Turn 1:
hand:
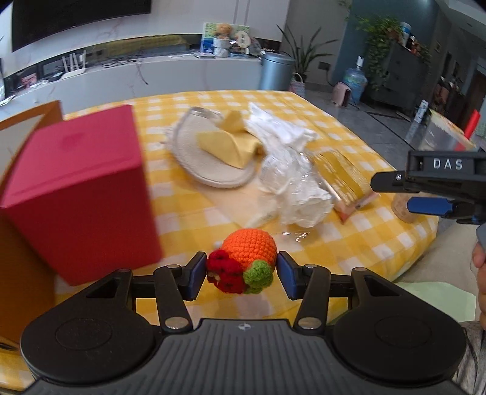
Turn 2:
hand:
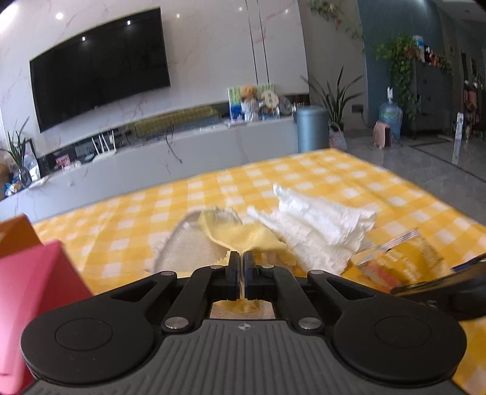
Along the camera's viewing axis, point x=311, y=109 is 1.40 meters out.
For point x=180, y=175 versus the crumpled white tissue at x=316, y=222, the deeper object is point x=180, y=175.
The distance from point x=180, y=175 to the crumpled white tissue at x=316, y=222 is 1.41 meters.
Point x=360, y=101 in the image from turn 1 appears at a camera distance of 2.27 meters.
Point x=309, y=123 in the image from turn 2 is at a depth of 1.41 meters.
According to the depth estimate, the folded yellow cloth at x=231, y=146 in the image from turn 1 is 0.30 meters from the camera.
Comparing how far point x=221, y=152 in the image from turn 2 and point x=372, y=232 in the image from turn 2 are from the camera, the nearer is point x=372, y=232 in the image from turn 2.
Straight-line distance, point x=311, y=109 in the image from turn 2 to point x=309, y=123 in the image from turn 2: 0.10 meters.
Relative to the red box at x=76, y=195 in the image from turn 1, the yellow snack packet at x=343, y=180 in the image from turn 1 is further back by 0.17 meters.
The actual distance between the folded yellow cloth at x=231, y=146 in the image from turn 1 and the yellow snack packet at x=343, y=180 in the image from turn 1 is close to 0.16 meters.
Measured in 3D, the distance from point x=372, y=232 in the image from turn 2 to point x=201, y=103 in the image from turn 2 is 1.60 meters.
